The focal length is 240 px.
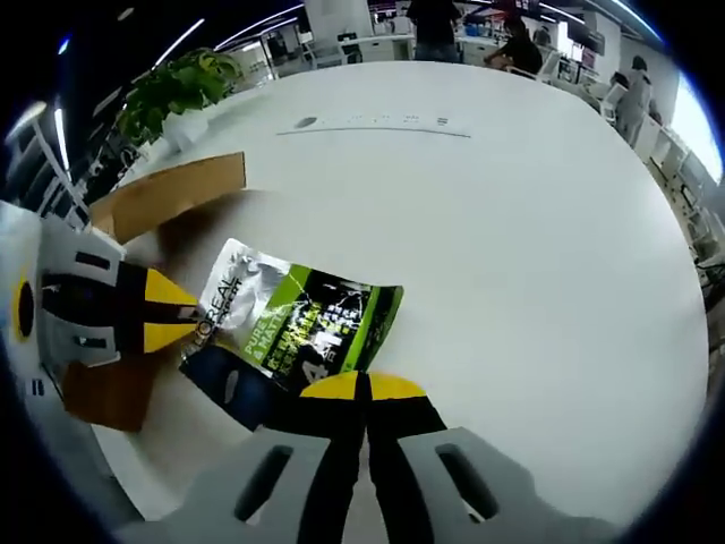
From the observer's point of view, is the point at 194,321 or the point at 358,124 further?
the point at 358,124

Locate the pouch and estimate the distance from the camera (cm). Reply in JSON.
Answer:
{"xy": [295, 329], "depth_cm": 14.3}

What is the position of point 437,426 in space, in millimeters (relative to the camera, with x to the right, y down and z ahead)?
(23, 49, 59)

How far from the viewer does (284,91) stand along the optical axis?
536 mm

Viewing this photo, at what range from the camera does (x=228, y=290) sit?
16.7cm

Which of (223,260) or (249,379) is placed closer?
(249,379)

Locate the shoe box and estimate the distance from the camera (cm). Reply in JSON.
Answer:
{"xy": [170, 193], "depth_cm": 13.7}

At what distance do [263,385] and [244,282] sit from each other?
3.23 inches

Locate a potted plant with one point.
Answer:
[170,91]

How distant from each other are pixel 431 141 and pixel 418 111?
0.324ft

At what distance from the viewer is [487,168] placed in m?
0.200

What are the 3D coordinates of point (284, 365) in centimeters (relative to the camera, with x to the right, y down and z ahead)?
(-4.7, 5.9, 13.1)

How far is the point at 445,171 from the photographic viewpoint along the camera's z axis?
0.668 feet

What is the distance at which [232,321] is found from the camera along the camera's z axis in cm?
15.4

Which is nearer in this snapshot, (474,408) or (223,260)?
(474,408)

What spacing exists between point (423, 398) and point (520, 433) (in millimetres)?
79

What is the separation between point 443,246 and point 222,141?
501mm

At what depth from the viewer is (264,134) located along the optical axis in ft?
1.131

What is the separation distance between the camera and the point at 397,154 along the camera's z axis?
9.06 inches

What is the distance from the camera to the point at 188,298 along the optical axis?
135 mm
